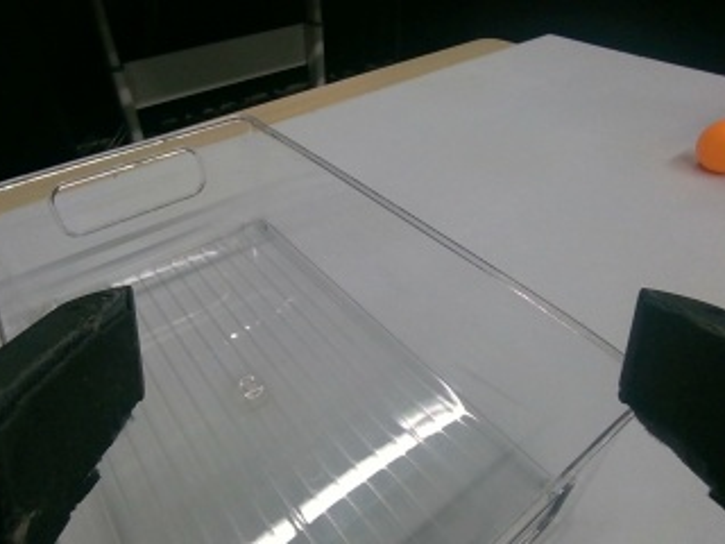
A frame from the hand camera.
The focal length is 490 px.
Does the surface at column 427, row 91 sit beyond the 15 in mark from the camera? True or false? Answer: True.
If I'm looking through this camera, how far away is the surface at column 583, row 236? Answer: About 13.4 in.
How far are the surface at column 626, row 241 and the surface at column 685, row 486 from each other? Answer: About 6.9 in.
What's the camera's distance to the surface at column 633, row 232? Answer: About 13.6 in.
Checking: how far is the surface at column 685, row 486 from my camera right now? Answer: About 8.2 in.
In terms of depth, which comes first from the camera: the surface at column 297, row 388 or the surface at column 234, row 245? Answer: The surface at column 297, row 388.
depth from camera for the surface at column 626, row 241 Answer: About 13.3 in.
